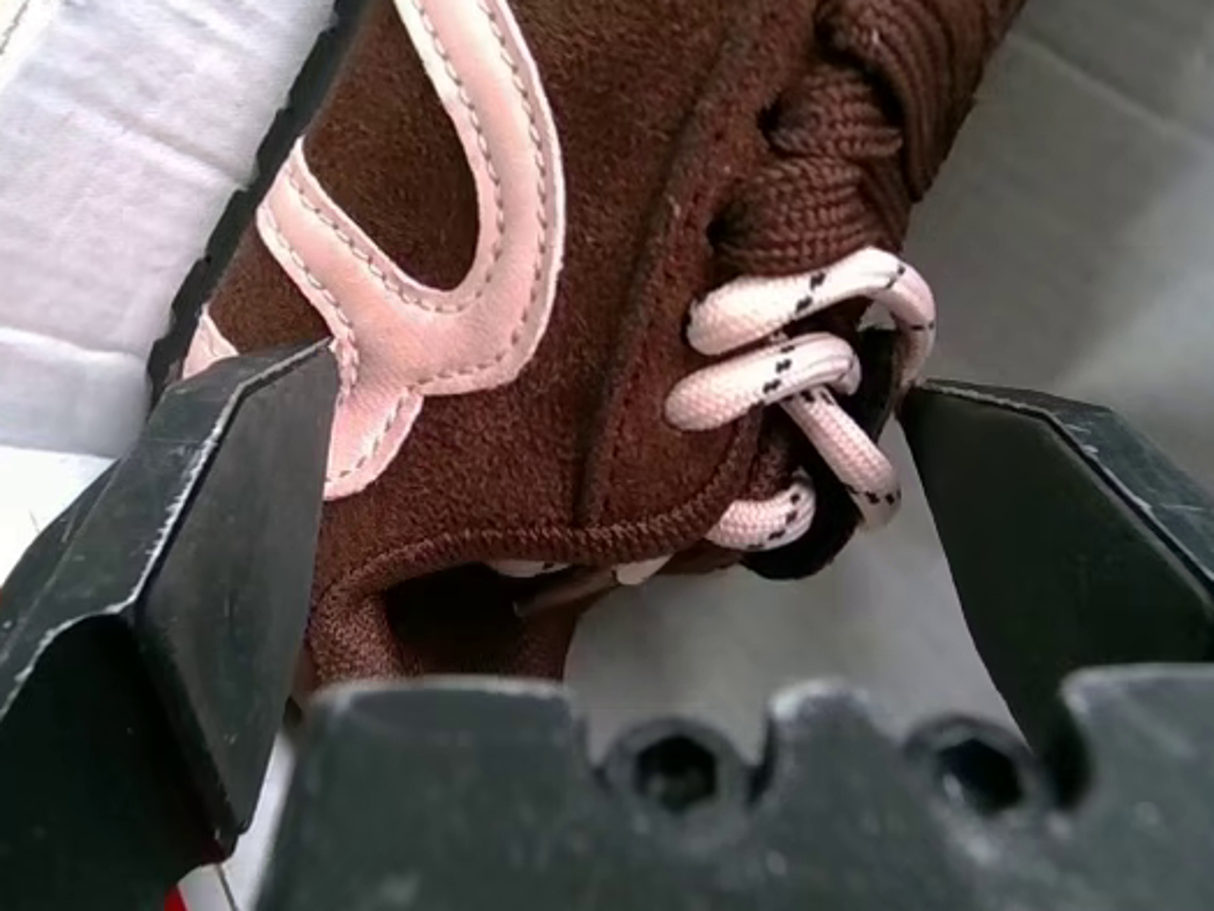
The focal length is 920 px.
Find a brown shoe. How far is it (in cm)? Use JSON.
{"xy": [584, 216], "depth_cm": 10.0}
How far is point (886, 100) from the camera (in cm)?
9.7
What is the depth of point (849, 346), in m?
0.10
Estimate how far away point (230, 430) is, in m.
0.07
